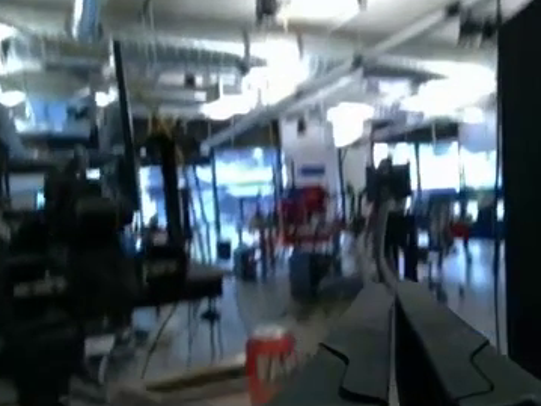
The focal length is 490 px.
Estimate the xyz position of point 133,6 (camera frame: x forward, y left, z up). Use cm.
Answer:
(430.5, 113.2, 164.3)

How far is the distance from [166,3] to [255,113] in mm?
1513

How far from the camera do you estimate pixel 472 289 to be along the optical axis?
14.076 ft

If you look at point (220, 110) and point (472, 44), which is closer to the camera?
point (472, 44)

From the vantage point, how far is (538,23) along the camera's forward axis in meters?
1.427

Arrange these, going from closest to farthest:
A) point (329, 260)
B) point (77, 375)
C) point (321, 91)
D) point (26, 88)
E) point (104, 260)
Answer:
1. point (104, 260)
2. point (77, 375)
3. point (329, 260)
4. point (26, 88)
5. point (321, 91)

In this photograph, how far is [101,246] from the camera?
1.838ft

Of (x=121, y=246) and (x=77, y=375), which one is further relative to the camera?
(x=77, y=375)

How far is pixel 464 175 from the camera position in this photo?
4.800 meters

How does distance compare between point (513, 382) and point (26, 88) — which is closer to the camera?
point (513, 382)

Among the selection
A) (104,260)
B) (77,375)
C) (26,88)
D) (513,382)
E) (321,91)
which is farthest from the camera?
(321,91)

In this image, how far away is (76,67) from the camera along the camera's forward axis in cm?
471.4

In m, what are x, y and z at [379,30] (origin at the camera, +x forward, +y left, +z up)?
(4.645, -1.053, 1.655)

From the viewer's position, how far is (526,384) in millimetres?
57

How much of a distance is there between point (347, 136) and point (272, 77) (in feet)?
3.322

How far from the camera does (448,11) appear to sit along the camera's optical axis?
420.0 centimetres

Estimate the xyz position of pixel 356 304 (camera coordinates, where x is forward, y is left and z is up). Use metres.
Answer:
(0.090, -0.016, -0.019)

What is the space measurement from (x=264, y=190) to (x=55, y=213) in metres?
4.679

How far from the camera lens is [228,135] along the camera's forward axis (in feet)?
17.979

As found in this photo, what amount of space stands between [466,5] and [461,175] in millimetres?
1632

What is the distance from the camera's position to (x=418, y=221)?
13.233 feet

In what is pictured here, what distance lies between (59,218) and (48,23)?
445.9cm

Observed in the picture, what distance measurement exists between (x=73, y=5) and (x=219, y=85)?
151.1 cm
